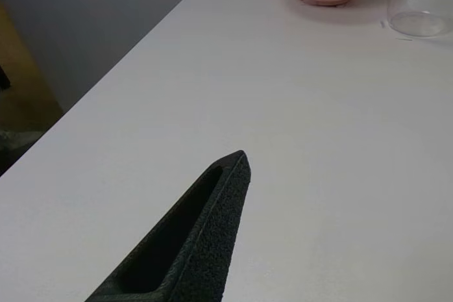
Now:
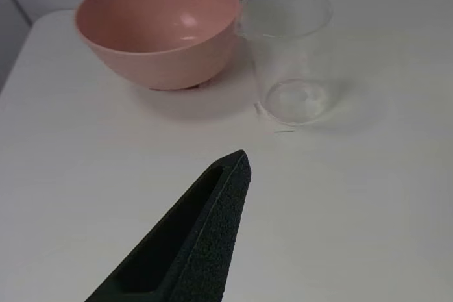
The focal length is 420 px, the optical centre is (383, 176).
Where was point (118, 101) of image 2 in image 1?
[273, 8]
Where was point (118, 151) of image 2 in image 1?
[268, 34]
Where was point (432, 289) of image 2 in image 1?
out of view
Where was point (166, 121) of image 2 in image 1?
[308, 22]
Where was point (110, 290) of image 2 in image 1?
on the gripper
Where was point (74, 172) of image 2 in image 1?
[233, 40]
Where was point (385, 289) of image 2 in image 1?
out of view
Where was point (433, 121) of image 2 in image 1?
out of view
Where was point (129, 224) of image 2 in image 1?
[268, 73]
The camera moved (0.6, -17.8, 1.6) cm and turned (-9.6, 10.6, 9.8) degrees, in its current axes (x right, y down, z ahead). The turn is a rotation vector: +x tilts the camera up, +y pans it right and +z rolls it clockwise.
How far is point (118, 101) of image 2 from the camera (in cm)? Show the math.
Match in image 1: (273, 8)
Lens distortion: small
With the camera's turn undone = (273, 8) rotated by (9.6, -10.6, -9.8) degrees = (131, -65)
Disparity in y = -65 - 101 = -166 px
Pixels from centre = -65 - 176 = -241 px
Depth = (focal length * move down - pixels from centre * move ahead) / disparity = (420 * (-17.8) - (-241) * 1.6) / (-166) = (-7476 - (-385.6)) / (-166) = -7090.4 / (-166) = 42.7 cm
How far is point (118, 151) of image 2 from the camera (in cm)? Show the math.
Match in image 1: (268, 34)
Lens distortion: small
With the camera's turn undone = (268, 34) rotated by (9.6, -10.6, -9.8) degrees = (133, -32)
Disparity in y = -32 - 151 = -183 px
Pixels from centre = -32 - 176 = -208 px
Depth = (focal length * move down - pixels from centre * move ahead) / disparity = (420 * (-17.8) - (-208) * 1.6) / (-183) = (-7476 - (-332.8)) / (-183) = -7143.2 / (-183) = 39.0 cm
